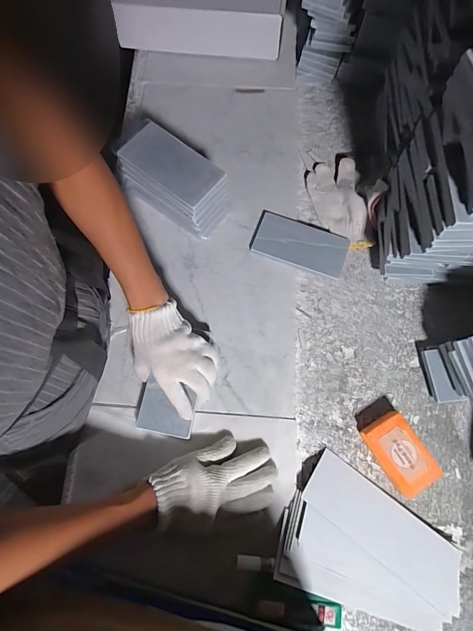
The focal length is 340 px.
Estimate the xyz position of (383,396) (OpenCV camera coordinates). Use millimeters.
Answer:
(221, 120, 511)

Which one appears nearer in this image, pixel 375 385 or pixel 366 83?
pixel 375 385

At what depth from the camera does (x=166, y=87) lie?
26.30 inches

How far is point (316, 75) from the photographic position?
66.9 centimetres

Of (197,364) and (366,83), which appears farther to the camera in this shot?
(366,83)

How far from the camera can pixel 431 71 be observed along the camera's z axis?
406 millimetres

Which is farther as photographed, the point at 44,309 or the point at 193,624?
the point at 193,624

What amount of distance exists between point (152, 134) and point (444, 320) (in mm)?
541

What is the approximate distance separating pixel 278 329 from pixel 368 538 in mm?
294

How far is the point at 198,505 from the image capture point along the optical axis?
416 mm

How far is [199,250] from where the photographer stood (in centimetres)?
55.6

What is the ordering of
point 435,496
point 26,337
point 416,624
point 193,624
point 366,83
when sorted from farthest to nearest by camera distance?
1. point 366,83
2. point 435,496
3. point 416,624
4. point 193,624
5. point 26,337

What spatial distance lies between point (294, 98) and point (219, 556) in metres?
0.788

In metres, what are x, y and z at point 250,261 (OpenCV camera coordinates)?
(0.023, -0.090, 0.552)

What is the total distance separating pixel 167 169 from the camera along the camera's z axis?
480 mm

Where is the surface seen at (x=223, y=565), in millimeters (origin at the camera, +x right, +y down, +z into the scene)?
(-16, 312, 433)

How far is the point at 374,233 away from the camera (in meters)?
0.565

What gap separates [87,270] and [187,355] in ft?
0.537

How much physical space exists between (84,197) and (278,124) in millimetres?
444

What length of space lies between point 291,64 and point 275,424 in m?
0.697

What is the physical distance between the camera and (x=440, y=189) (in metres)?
0.396

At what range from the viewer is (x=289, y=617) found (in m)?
0.422

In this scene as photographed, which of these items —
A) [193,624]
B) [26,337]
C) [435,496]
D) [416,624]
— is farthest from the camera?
[435,496]
